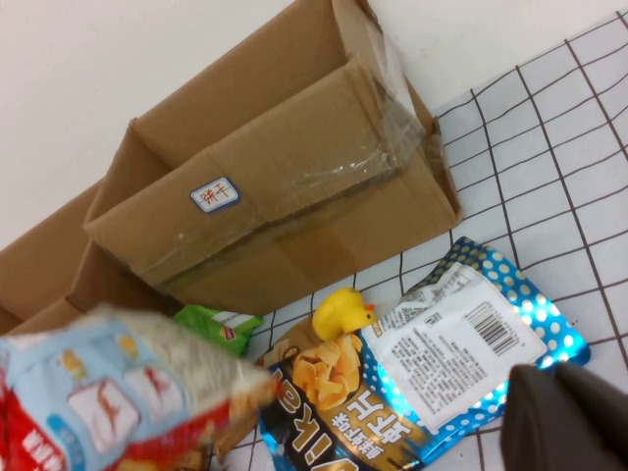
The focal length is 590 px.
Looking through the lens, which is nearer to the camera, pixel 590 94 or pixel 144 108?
pixel 590 94

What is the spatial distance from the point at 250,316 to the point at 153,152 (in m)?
0.212

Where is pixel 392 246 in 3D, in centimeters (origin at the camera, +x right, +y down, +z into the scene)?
(7.1, -0.1, 53.4)

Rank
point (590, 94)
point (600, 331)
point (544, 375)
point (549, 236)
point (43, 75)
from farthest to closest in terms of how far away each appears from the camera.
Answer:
point (43, 75), point (590, 94), point (549, 236), point (600, 331), point (544, 375)

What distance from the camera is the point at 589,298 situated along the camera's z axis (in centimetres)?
40.4

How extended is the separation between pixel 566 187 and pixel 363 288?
7.43 inches

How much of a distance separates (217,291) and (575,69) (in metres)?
0.398

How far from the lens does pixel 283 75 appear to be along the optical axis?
0.593m

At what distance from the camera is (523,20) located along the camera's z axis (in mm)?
588

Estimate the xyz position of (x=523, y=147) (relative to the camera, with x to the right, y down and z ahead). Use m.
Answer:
(0.188, -0.090, 0.538)

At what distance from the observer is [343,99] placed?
1.380 feet

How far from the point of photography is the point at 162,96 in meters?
0.642

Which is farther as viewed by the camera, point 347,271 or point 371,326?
point 347,271

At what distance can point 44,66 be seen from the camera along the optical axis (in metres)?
0.619

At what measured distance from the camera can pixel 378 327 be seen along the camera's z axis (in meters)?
0.411

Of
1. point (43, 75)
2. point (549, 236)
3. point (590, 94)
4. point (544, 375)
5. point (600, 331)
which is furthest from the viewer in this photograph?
point (43, 75)

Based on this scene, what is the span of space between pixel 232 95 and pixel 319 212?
188 mm

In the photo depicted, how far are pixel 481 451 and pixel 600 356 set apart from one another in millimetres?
95

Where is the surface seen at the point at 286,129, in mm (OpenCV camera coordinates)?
(-20, -87, 437)

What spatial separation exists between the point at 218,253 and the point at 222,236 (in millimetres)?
24

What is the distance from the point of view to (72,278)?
799 mm

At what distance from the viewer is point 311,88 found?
420 mm

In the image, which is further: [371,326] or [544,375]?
[371,326]
